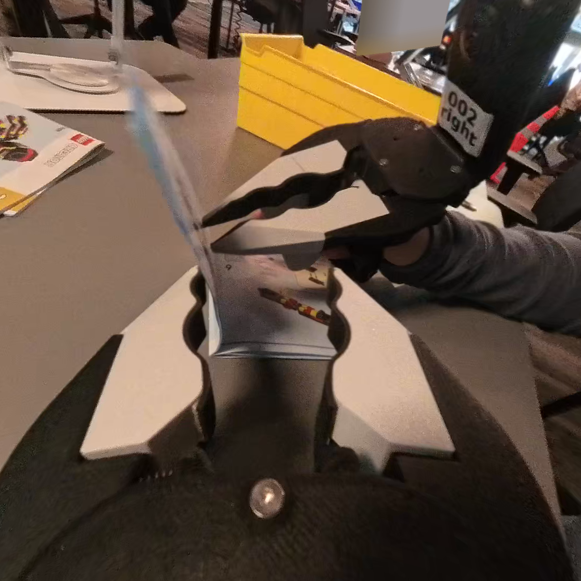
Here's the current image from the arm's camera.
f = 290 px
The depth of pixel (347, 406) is 7.1cm.
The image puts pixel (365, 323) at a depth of 9.9cm.
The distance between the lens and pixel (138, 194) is 26.0cm.
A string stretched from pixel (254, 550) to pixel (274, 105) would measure 45.1cm.
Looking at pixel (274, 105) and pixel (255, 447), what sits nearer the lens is pixel (255, 447).
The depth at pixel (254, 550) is 4.3cm.
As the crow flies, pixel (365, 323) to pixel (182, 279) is 7.3cm.
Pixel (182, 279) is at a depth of 11.6cm.
